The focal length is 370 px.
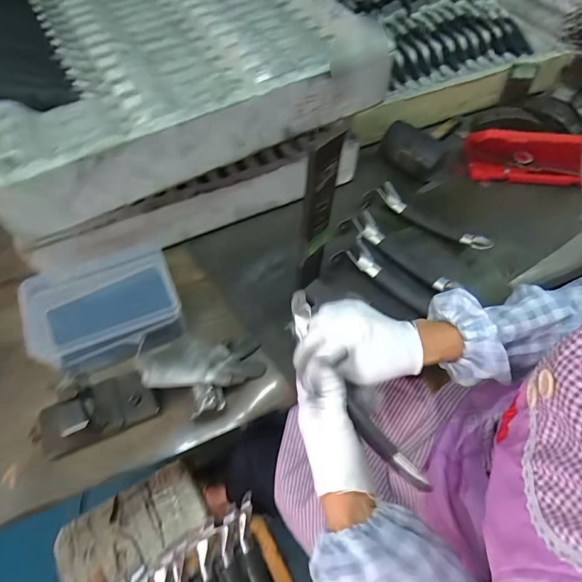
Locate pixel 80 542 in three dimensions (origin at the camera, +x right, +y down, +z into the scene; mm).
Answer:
(-408, 488, 722)

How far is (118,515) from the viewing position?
0.750 meters

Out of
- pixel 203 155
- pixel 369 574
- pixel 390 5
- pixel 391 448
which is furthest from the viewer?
pixel 390 5

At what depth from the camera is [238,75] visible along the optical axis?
0.516 meters

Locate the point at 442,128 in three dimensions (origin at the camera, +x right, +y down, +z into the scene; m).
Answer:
(0.312, -0.334, 0.767)

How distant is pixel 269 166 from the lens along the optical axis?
1.961 ft

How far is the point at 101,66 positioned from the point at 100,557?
2.791ft

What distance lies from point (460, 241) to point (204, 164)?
1.368 feet

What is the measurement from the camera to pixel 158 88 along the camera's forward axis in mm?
488

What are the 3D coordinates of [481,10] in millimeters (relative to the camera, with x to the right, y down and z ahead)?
(469, -690, 915)

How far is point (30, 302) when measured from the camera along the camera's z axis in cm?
48.7

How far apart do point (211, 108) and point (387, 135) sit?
40.7 centimetres

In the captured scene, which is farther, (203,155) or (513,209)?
(513,209)

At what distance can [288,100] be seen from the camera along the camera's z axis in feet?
1.569

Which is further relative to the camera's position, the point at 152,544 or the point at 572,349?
the point at 152,544

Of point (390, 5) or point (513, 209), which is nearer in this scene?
point (513, 209)

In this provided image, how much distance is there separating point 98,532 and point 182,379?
54.6cm

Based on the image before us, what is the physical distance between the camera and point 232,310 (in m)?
0.557

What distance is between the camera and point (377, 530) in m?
0.294

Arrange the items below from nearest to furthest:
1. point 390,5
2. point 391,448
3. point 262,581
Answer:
point 391,448, point 262,581, point 390,5

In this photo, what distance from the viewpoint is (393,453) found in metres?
0.337

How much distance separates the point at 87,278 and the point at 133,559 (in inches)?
22.89

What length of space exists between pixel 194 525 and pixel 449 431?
1.868ft
